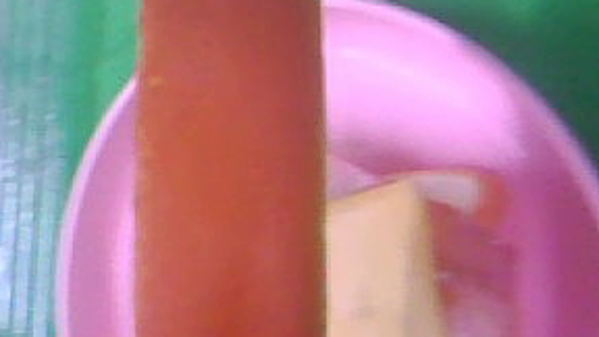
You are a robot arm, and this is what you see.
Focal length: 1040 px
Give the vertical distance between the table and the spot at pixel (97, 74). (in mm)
About 0 mm.
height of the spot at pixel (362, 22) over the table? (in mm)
About 28 mm.
